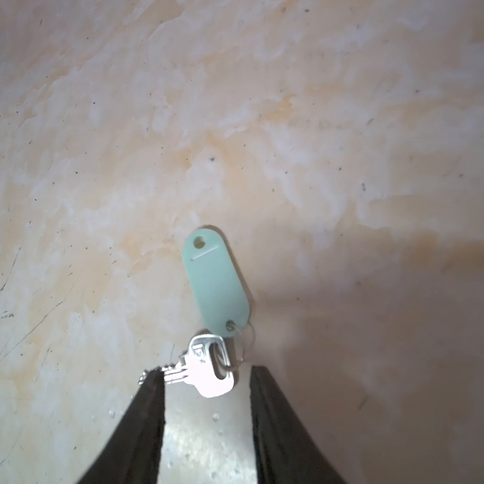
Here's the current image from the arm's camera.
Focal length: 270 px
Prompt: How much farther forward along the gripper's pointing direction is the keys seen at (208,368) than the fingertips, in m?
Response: Around 0.021 meters.

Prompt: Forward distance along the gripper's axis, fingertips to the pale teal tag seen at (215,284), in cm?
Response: Around 4.4 centimeters.

